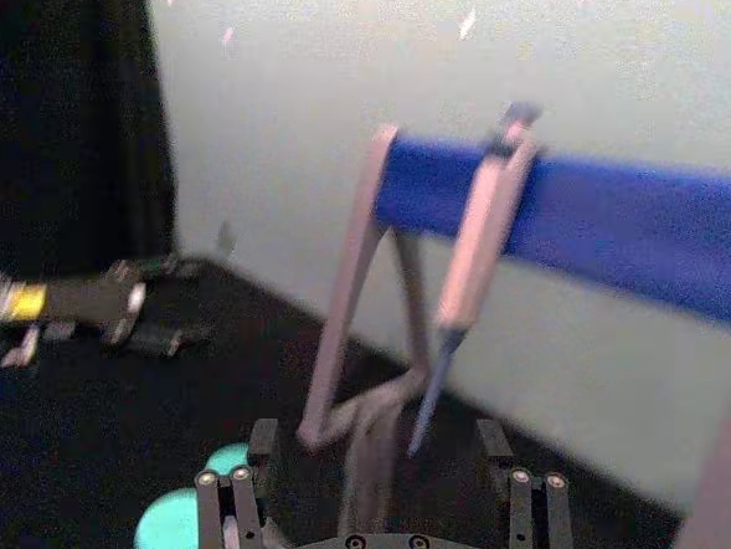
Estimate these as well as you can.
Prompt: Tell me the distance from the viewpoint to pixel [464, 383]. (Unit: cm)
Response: Maybe 52.2 centimeters.

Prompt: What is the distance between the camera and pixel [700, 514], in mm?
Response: It's 232 millimeters away.

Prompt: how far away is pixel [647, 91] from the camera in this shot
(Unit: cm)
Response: 34.4 centimeters from the camera.

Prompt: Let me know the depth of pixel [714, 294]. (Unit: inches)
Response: Approximately 9.2 inches.

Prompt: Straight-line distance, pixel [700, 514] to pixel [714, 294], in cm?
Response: That's roughly 10.4 centimeters.

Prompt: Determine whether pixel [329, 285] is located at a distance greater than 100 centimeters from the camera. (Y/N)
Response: N

